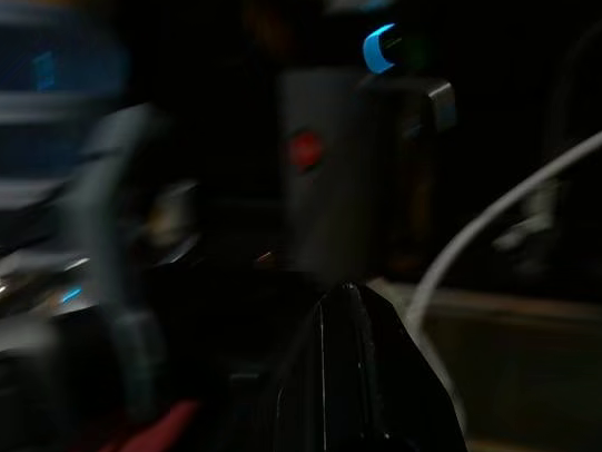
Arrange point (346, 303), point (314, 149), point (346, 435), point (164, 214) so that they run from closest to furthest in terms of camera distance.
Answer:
point (346, 435) < point (346, 303) < point (314, 149) < point (164, 214)

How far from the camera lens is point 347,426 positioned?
6.3cm

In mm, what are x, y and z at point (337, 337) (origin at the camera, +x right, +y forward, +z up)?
(7, 80, -20)

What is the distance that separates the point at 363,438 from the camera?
2.43 inches

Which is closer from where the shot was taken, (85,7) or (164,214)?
(85,7)

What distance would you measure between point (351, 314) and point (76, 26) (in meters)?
0.609

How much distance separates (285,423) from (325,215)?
44.1cm

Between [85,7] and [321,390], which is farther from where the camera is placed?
[85,7]

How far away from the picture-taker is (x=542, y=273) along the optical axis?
0.532 m

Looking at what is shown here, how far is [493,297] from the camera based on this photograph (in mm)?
523

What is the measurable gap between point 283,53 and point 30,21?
0.978 feet

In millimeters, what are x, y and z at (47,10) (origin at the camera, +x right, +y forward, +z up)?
(-291, 522, 247)

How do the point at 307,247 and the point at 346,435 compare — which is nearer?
the point at 346,435

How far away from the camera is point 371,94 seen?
0.462m

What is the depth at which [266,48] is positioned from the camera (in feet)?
2.037

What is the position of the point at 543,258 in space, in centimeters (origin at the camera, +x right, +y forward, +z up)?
(29.0, 52.7, -3.9)

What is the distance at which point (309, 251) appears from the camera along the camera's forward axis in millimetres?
533

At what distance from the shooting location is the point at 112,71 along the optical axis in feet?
2.081

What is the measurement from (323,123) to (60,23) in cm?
34.0

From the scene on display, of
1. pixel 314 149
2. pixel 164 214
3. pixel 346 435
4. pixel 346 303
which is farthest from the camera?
pixel 164 214

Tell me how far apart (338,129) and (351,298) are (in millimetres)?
398

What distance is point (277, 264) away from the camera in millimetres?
596
